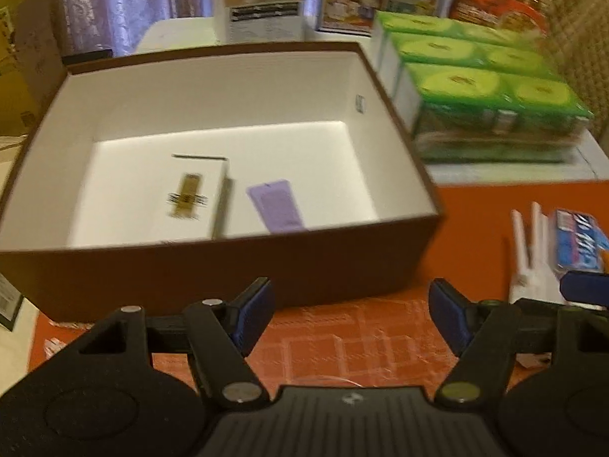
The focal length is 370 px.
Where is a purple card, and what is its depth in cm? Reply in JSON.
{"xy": [272, 200], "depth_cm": 37.1}
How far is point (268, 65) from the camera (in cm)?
39.0
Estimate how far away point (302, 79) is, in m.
0.416
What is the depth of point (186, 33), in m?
0.592
